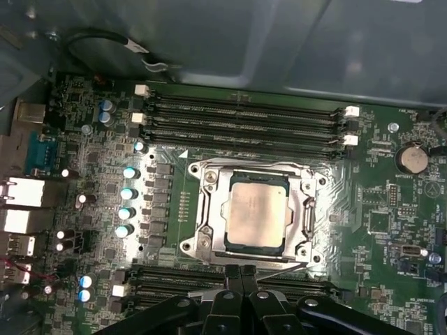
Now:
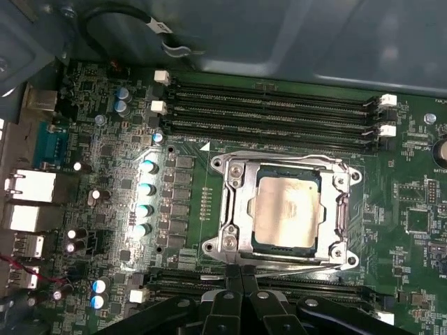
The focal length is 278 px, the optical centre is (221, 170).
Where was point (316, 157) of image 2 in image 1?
[285, 164]
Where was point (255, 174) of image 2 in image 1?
[228, 179]
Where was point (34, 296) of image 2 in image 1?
[27, 291]
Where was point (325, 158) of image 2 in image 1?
[294, 165]
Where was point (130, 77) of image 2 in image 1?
[114, 89]
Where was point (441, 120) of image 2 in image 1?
[404, 129]
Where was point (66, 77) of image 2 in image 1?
[55, 89]
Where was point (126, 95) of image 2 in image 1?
[109, 107]
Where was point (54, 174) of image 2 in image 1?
[42, 181]
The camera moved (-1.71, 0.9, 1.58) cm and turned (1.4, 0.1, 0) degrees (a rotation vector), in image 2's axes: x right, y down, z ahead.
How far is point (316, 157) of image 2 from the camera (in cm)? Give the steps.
In image 1: (285, 164)
Lens distortion: small
Without the rotation = (285, 164) rotated by (-1.4, -0.1, 0) degrees = (284, 171)
Parallax in x = 284 − 316 = -32 px
Pixels from centre = 284 − 221 = 63 px
Depth = (focal length × move right − pixels from centre × move ahead) ÷ parallax = (278 × (-1.71) − 63 × 1.58) ÷ (-32) = (-475.38 − 99.54) ÷ (-32) = -574.92 ÷ (-32) = 18.0 cm
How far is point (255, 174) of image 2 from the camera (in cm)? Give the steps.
In image 1: (228, 179)
Lens distortion: small
Without the rotation = (228, 179) rotated by (-1.4, -0.1, 0) degrees = (228, 186)
Parallax in x = 228 − 255 = -27 px
Pixels from centre = 228 − 221 = 7 px
Depth = (focal length × move right − pixels from centre × move ahead) ÷ parallax = (278 × (-1.71) − 7 × 1.58) ÷ (-27) = (-475.38 − 11.06) ÷ (-27) = -486.44 ÷ (-27) = 18.0 cm
